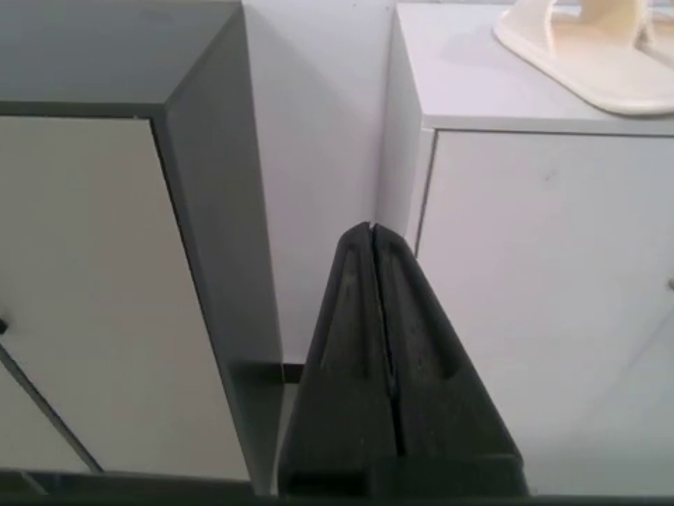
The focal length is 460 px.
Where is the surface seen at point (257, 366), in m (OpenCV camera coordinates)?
(-0.113, 0.161, 0.652)

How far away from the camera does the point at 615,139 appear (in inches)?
11.09

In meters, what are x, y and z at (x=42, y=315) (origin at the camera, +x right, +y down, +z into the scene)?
(-0.274, 0.058, 0.422)

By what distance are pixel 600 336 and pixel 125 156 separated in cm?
41.2

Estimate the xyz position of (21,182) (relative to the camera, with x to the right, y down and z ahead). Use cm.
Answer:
(-22.5, -5.1, 32.4)

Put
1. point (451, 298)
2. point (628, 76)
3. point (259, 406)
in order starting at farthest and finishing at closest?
point (259, 406)
point (451, 298)
point (628, 76)

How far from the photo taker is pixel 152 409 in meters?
0.542

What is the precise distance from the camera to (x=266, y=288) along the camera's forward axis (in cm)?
70.3

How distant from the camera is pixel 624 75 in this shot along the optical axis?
0.297 m

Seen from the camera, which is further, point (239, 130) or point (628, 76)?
point (239, 130)

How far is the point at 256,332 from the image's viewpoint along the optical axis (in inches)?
24.96

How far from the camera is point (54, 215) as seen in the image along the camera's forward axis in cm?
34.3

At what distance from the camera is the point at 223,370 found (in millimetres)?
481

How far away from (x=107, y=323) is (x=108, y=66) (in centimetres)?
22.8

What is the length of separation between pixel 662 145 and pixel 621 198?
0.130 ft

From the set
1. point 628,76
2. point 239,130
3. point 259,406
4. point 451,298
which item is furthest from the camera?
point 259,406

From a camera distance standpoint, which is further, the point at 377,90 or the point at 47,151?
the point at 377,90

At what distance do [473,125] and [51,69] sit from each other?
30.1 centimetres

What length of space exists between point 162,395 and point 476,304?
364 mm

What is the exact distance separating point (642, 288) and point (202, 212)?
0.357m

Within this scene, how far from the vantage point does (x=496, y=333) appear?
406 millimetres

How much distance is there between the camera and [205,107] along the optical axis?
0.385 m

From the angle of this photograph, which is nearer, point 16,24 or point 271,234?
point 16,24
